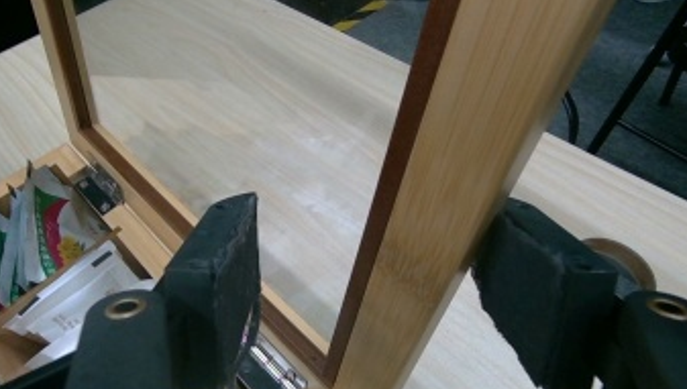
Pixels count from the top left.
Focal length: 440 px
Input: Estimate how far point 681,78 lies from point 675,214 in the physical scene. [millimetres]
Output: They're about 1259 millimeters apart.
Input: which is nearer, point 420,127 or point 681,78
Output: The closer one is point 420,127.
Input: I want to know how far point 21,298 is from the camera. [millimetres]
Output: About 193 millimeters.
